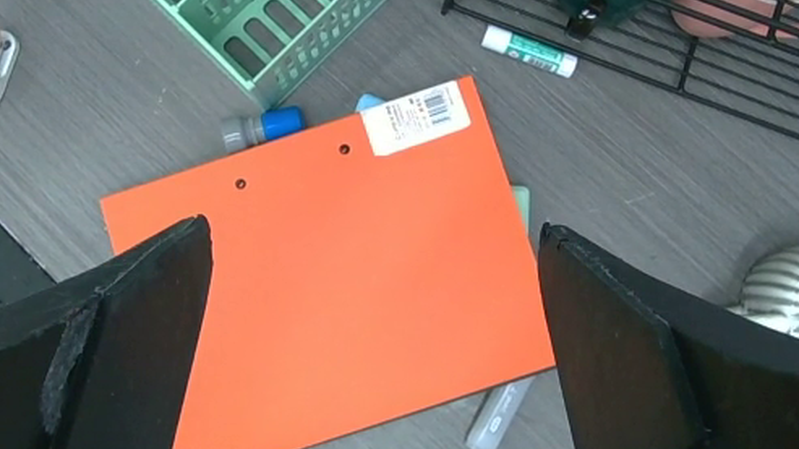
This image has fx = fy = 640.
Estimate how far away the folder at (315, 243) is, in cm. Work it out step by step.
True size ~ 23.1 cm
Opposite edges: (282, 140), (375, 423)
Size in the image = sqrt((375 - 282)**2 + (423 - 140)**2) = 298 px
Depth = focal length * true size / size in the image = 640 * 23.1 / 298 = 49.6 cm
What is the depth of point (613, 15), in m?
0.494
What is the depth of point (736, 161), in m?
0.543
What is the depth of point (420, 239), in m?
0.495
